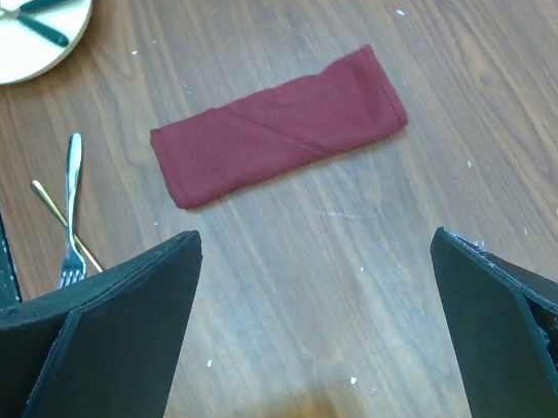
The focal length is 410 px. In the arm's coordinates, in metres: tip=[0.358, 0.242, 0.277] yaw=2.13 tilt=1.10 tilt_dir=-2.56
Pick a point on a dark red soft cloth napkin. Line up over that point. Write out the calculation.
Dark red soft cloth napkin: pixel (277, 129)
Going straight down, the gripper lands at: (328, 267)
Error right in the picture ≈ -0.051 m
Error up in the picture ≈ 0.138 m
Picture right, in the arm's axes = (cos(yaw), sin(yaw)) = (cos(2.13), sin(2.13)) = (-0.531, 0.848)
Picture up, in the arm's axes = (-sin(yaw), cos(yaw)) = (-0.848, -0.531)
Move = error right × picture right + error up × picture up = -0.051 × (-0.531, 0.848) + 0.138 × (-0.848, -0.531) = (-0.090, -0.117) m
Target = tip + move = (0.358, 0.242) + (-0.090, -0.117) = (0.268, 0.125) m
Distance to move = √((-0.090)² + (-0.117)²) = 0.148 m
Already lined up (within 0.02 m)? 0.148 ≥ 0.02, so no
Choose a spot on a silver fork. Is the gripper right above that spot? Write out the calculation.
Silver fork: pixel (72, 271)
Going straight down, the gripper lands at: (328, 267)
Error right in the picture ≈ -0.265 m
Error up in the picture ≈ -0.005 m
Picture right, in the arm's axes = (cos(yaw), sin(yaw)) = (cos(2.13), sin(2.13)) = (-0.531, 0.848)
Picture up, in the arm's axes = (-sin(yaw), cos(yaw)) = (-0.848, -0.531)
Move = error right × picture right + error up × picture up = -0.265 × (-0.531, 0.848) + (-0.005) × (-0.848, -0.531) = (0.145, -0.222) m
Target = tip + move = (0.358, 0.242) + (0.145, -0.222) = (0.503, 0.020) m
Distance to move = √(0.145² + (-0.222)²) = 0.265 m
Lined up (within 0.02 m)? 0.265 ≥ 0.02, so no
